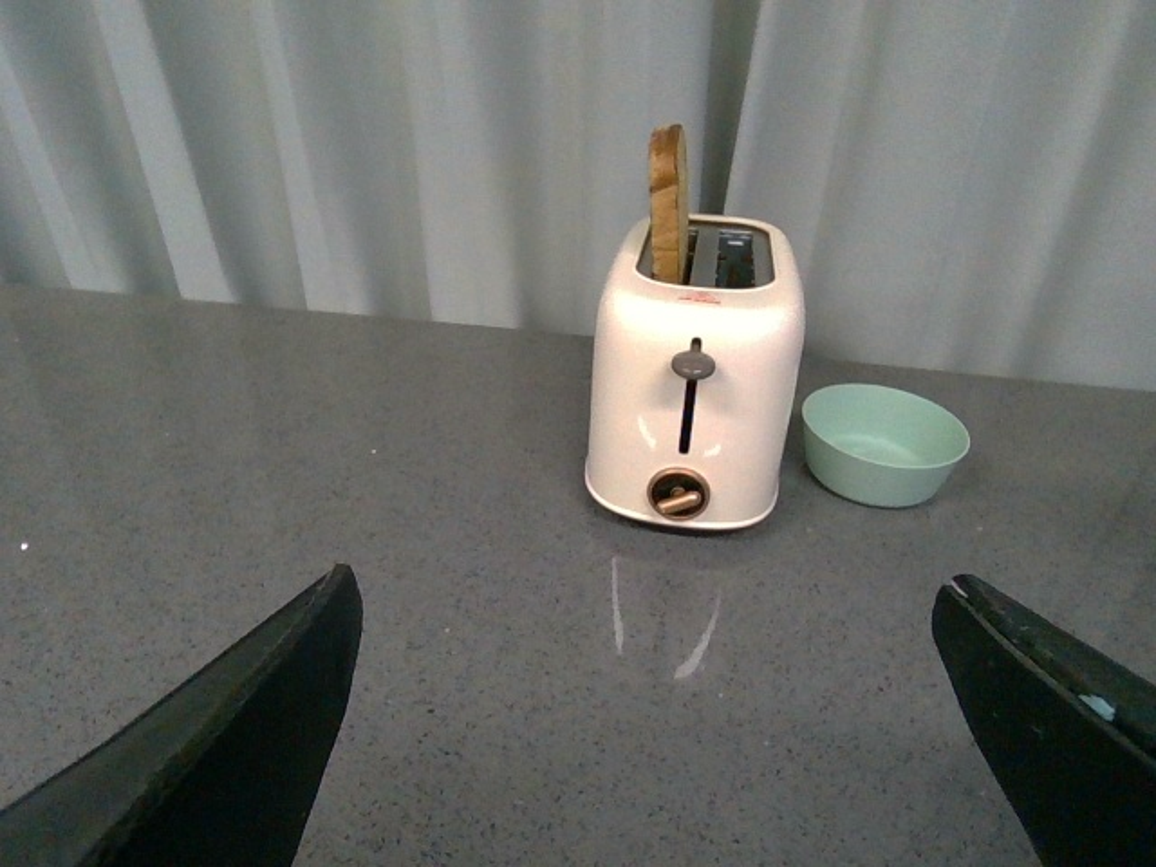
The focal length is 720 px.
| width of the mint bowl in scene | 11.2cm |
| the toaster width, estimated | 12.1cm |
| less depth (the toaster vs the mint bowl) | The toaster |
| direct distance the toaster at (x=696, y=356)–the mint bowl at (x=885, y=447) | 28.1cm |
